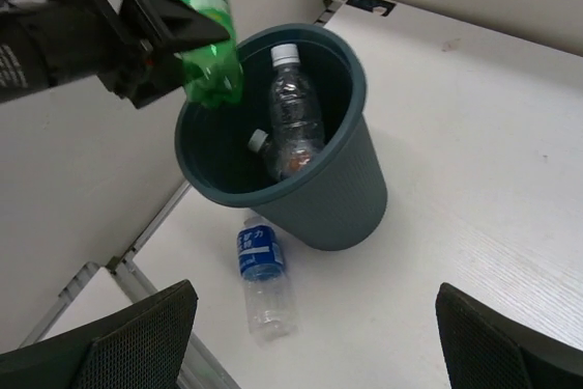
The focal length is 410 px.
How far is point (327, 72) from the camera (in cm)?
49.0
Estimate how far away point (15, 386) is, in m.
0.065
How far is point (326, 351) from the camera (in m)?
0.576
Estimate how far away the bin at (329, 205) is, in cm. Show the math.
Physical size ≈ 20.8 cm
Edge pixels: (259, 213), (339, 38)
Size in pixels = √((339 − 259)² + (213 − 38)²) = 192 px
Depth = focal length × physical size / size in pixels = 410 × 20.8 / 192 = 44.4 cm
